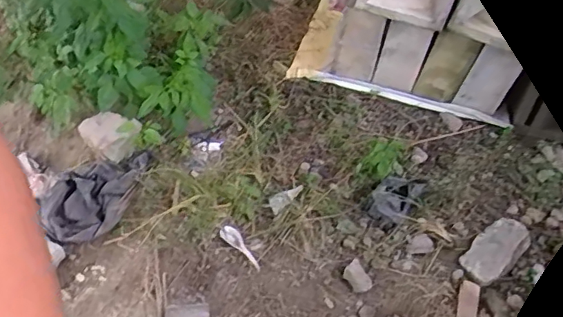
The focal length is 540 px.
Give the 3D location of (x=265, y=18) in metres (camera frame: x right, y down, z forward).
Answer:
(-0.042, -0.376, 1.433)

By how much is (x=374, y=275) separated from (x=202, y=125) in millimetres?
495

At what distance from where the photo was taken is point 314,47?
1.37 m

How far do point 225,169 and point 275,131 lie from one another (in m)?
0.15

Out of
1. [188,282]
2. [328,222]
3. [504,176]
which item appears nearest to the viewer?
[188,282]

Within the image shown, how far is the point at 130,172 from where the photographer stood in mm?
1073

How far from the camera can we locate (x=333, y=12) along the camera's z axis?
1.66 metres

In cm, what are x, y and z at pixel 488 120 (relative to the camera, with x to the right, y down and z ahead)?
(50.0, -9.3, 129.7)

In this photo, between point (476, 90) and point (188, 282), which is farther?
point (476, 90)

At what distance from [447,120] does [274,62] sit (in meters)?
0.45

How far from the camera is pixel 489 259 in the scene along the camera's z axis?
1.01 meters

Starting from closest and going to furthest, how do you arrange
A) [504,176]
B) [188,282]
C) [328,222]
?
1. [188,282]
2. [328,222]
3. [504,176]

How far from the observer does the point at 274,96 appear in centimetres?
125.8

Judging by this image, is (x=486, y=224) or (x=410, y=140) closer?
(x=486, y=224)

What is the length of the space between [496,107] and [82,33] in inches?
37.15

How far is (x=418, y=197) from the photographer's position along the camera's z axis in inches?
41.70

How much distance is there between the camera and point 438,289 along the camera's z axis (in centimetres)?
99.2

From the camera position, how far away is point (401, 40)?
1.27 metres

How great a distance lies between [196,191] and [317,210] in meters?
0.25

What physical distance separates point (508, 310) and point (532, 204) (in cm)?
29.8

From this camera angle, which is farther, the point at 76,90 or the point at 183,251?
the point at 76,90

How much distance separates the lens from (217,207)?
3.528 feet

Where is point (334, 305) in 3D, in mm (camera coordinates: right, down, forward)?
(96, 263, 958)
